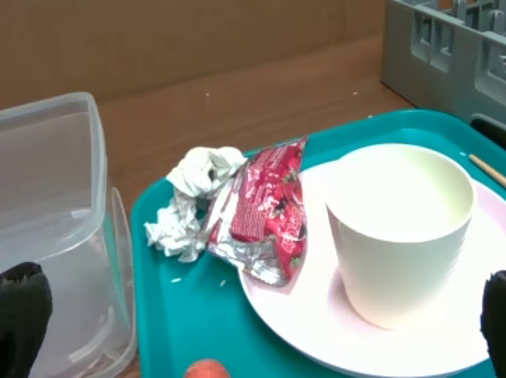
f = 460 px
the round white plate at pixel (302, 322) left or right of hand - right
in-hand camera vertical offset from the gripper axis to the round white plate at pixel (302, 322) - 14.8 centimetres down
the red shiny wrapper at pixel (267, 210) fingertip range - 21.1 centimetres
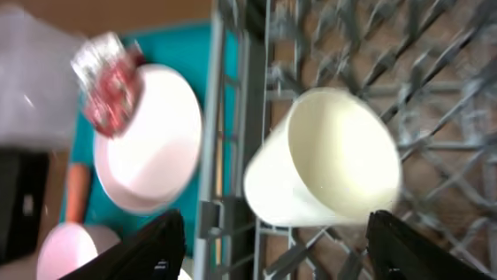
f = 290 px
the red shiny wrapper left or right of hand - left
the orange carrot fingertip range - 42.5 centimetres
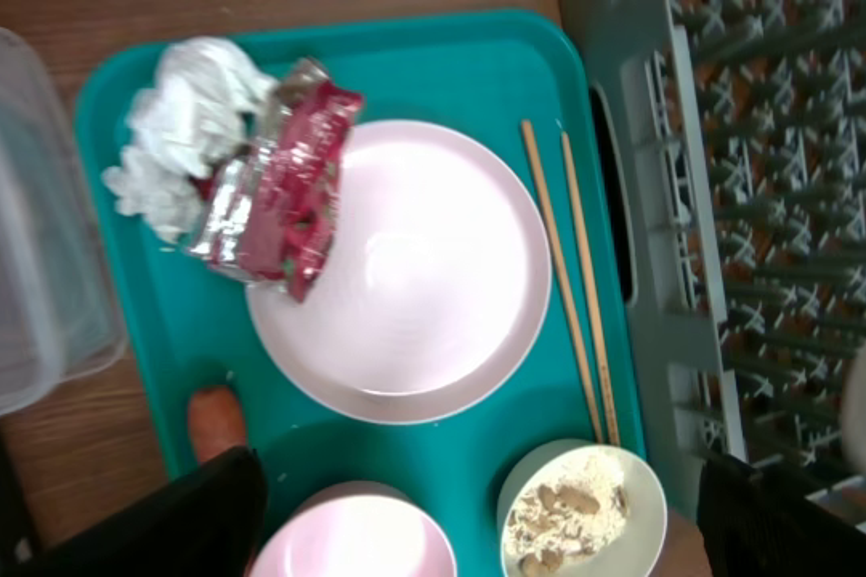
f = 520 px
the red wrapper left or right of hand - left
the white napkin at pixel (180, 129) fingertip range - 24.3 centimetres
